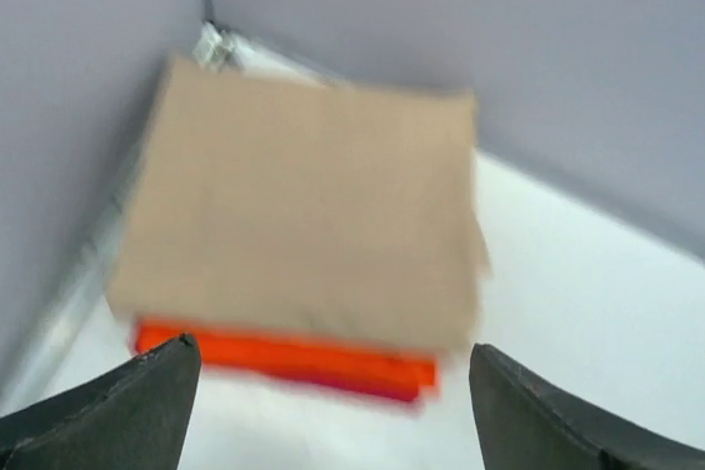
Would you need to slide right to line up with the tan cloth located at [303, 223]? No
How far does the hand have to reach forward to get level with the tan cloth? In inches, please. 9.0
